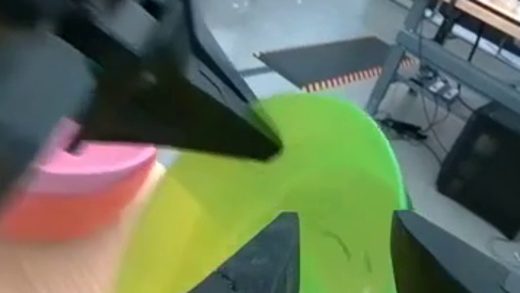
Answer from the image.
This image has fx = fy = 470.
The straight-line distance between the gripper tips and the pink bowl at <83, 172> is 0.214 m.
